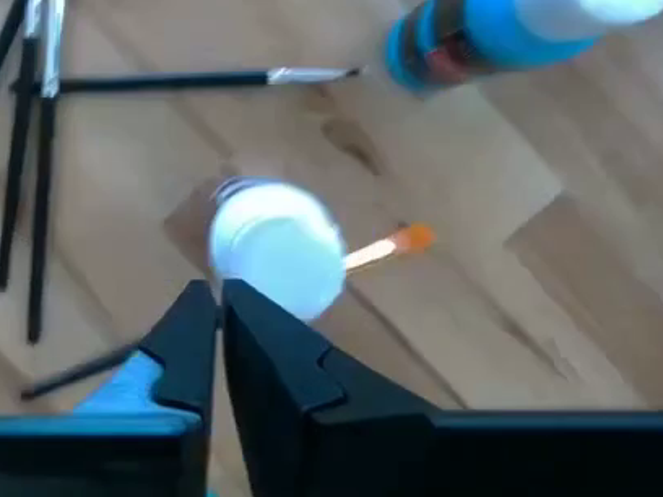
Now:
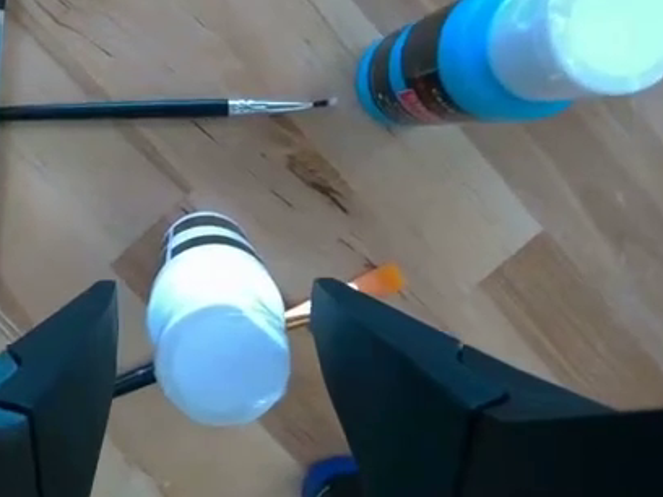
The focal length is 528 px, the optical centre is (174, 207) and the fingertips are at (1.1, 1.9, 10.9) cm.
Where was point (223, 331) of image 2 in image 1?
[285, 239]
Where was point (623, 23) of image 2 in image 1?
out of view
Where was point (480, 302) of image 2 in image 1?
[507, 259]
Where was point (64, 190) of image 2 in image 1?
[117, 156]
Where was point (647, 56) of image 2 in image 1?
out of view
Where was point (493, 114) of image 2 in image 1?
[518, 62]
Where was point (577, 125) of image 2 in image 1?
[590, 83]
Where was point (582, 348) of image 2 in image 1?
[607, 305]
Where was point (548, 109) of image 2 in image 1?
[570, 50]
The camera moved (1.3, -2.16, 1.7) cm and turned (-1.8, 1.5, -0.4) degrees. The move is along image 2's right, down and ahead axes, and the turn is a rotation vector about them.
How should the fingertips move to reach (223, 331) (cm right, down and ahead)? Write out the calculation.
Match in image 1: (285, 239)
Lens distortion: small
With the camera's turn undone = (285, 239) rotated by (1.8, -1.5, 0.4) degrees = (270, 223)
Disparity in y = 223 - 331 = -108 px
Pixels from centre = 223 - 207 = 16 px
Depth = (focal length · move down - pixels from centre · move ahead) / disparity = (528 · (-2.16) - 16 · 1.7) / (-108) = (-1140.48 - 27.2) / (-108) = -1167.68 / (-108) = 10.8 cm
Right of the camera = (x - centre x) · depth / focal length = (223 - 174) · 10.8 / 528 = 1.0 cm
Down from the camera = (y - centre y) · depth / focal length = (331 - 207) · 10.8 / 528 = 2.5 cm
Offset = (right, down, depth) - fingertips = (1.0, 2.5, 10.8) - (1.1, 1.9, 10.9) = (-0.1, 0.6, -0.1) cm
Between the fingers? yes
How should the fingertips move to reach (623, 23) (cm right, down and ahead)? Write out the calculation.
Match in image 1: out of view, so can't triangulate
Depth by eye ≈ 9.5 cm
Right of the camera ≈ 8.2 cm
Down from the camera ≈ -3.4 cm
Offset = (right, down, depth) - fingertips = (8.2, -3.4, 9.5) - (1.1, 1.9, 10.9) = (7.1, -5.3, -1.4) cm
Between the fingers? no
